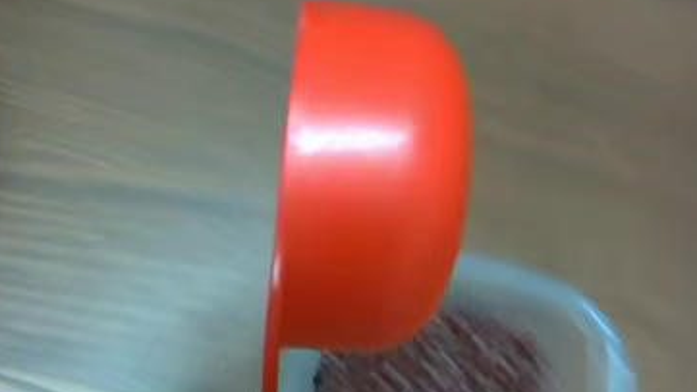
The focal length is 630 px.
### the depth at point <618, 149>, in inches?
16.9 inches.

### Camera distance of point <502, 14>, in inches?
17.3 inches.

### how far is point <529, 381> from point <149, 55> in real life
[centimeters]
29.0 centimeters.

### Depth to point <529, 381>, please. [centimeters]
35.6 centimeters.

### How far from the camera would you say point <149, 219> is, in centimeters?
34.0 centimeters.

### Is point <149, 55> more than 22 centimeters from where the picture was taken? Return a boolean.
True

